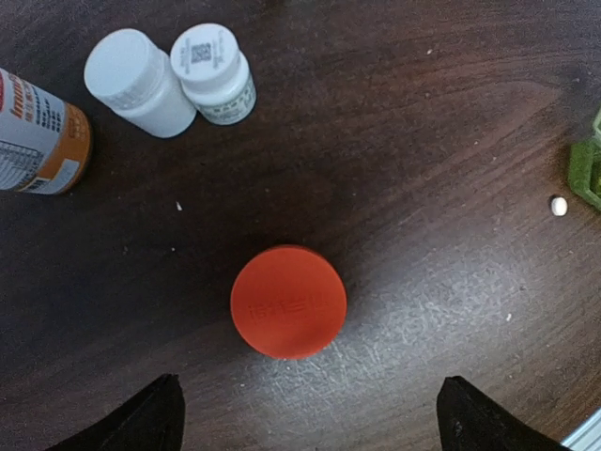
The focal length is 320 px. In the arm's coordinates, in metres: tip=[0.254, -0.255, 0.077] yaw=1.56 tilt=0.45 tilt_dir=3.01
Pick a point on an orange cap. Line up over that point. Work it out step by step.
Orange cap: pixel (288, 295)
Going straight down, the gripper lands at: (306, 355)
Gap right in the image ≈ -0.007 m
Gap up in the image ≈ 0.028 m
Image right, in the arm's axes = (cos(yaw), sin(yaw)) = (cos(1.56), sin(1.56)) = (0.011, 1.000)
Image up, in the arm's axes = (-sin(yaw), cos(yaw)) = (-1.000, 0.011)
Move = gap right * image right + gap up * image up = -0.007 * (0.011, 1.000) + 0.028 * (-1.000, 0.011) = (-0.028, -0.007) m
New position = tip + move = (0.254, -0.255) + (-0.028, -0.007) = (0.226, -0.262) m
Length of the move = sqrt((-0.028)^2 + (-0.007)^2) = 0.029 m
Already lined up (within 0.02 m)? 0.029 >= 0.02, so no
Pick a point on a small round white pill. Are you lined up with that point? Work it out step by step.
Small round white pill: pixel (558, 204)
Going straight down, the gripper lands at: (306, 355)
Gap right in the image ≈ 0.156 m
Gap up in the image ≈ 0.074 m
Image right, in the arm's axes = (cos(yaw), sin(yaw)) = (cos(1.56), sin(1.56)) = (0.011, 1.000)
Image up, in the arm's axes = (-sin(yaw), cos(yaw)) = (-1.000, 0.011)
Move = gap right * image right + gap up * image up = 0.156 * (0.011, 1.000) + 0.074 * (-1.000, 0.011) = (-0.072, 0.157) m
New position = tip + move = (0.254, -0.255) + (-0.072, 0.157) = (0.182, -0.098) m
Length of the move = sqrt((-0.072)^2 + 0.157^2) = 0.173 m
Lined up (within 0.02 m)? 0.173 >= 0.02, so no
